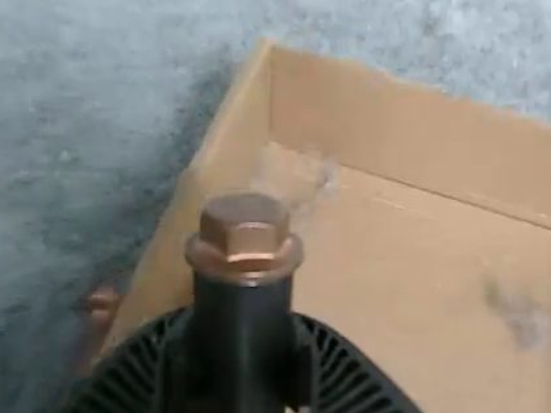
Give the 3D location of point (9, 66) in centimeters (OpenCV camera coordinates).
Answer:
(-11.1, -5.8, 24.9)

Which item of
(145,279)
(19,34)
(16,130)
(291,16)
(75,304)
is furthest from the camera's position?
(291,16)

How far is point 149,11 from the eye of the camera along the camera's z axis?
0.902 ft

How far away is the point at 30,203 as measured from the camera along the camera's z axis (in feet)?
0.71

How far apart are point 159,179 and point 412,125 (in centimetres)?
9.6

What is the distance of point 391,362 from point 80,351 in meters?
0.10

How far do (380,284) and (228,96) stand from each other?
0.280ft

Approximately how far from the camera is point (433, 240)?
222mm

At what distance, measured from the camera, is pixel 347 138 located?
220 mm

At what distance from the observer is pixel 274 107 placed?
8.43 inches

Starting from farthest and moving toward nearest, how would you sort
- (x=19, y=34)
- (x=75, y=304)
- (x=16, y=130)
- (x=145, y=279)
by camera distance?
1. (x=19, y=34)
2. (x=16, y=130)
3. (x=75, y=304)
4. (x=145, y=279)

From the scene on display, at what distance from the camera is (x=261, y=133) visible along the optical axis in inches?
8.54

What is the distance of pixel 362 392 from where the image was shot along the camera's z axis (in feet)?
0.32

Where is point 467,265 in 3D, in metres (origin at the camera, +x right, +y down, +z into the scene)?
(0.071, 0.022, 0.218)

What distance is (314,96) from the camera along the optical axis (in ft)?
0.67

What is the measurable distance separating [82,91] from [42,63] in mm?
23

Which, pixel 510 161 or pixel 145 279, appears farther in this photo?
pixel 510 161

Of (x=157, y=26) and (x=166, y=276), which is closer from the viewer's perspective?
(x=166, y=276)

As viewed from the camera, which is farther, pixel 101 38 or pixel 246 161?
pixel 101 38

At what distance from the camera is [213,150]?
170 millimetres

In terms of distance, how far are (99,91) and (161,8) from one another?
5.7cm

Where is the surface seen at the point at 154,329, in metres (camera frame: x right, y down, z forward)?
(-0.022, 0.023, 0.110)

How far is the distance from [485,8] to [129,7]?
0.574ft
